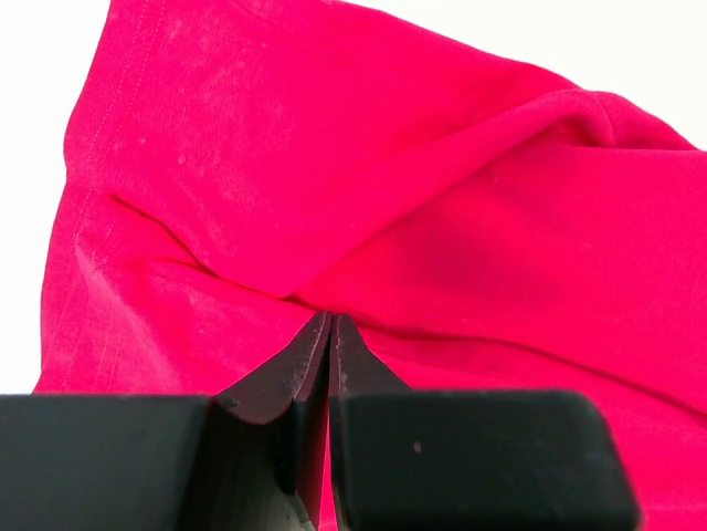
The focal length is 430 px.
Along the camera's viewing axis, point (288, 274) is 0.213 meters out.
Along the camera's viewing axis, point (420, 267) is 0.206 meters out.
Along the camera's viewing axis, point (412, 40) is 0.178 meters out.
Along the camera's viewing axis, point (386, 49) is 0.180 meters out.
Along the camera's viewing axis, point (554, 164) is 0.187 meters out.
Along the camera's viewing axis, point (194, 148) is 0.201 meters out.
